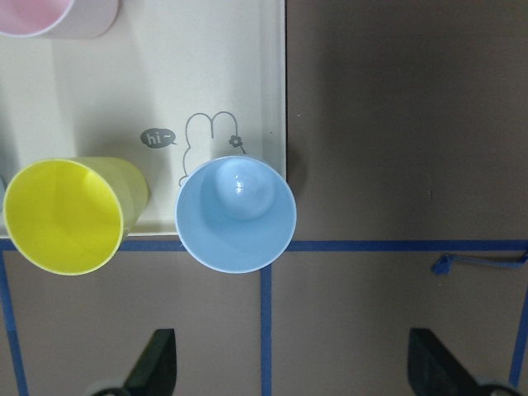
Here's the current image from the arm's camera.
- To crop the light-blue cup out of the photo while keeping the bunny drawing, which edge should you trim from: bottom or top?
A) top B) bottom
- B) bottom
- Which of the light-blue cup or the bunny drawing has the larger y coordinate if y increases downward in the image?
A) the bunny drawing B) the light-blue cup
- B) the light-blue cup
